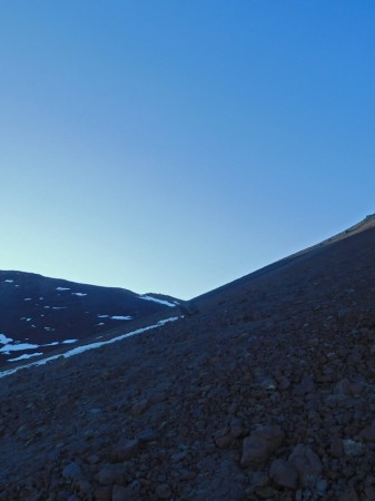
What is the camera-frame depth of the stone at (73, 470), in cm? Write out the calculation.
Opposite edges: (61, 472), (81, 472)
Physical size across the line of sight ≈ 28.4 cm
Apparent size = 81 - 61 = 20 px
Focal length ≈ 390 px
Depth = focal length · physical size / apparent size = 390 · 28.4 / 20 = 553.8 cm
